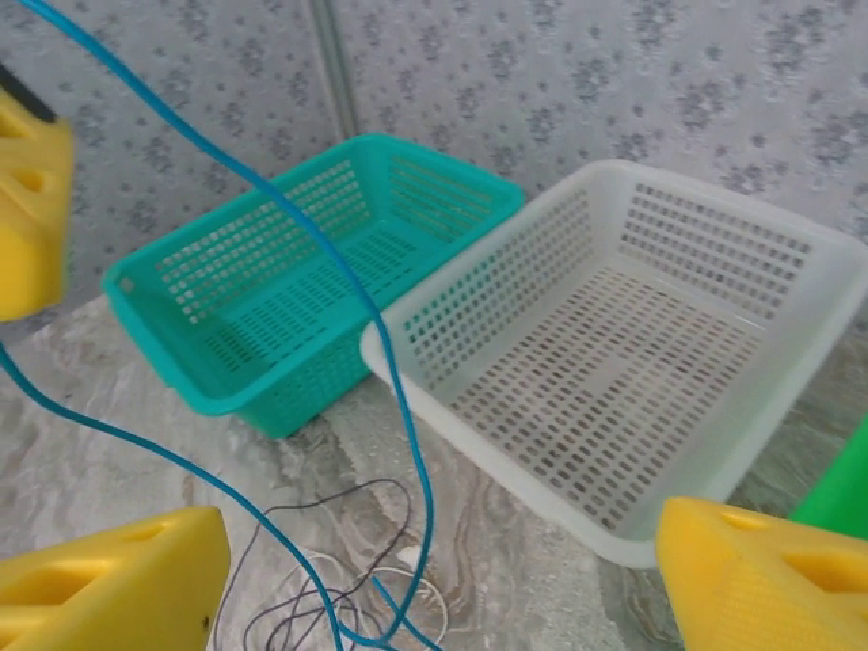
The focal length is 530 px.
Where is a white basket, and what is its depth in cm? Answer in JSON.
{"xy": [616, 349], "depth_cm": 49.7}
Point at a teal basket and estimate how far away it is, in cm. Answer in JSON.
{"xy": [248, 322], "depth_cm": 58.3}
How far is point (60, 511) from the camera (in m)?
0.45
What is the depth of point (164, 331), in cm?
49.6
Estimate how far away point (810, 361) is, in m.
0.34
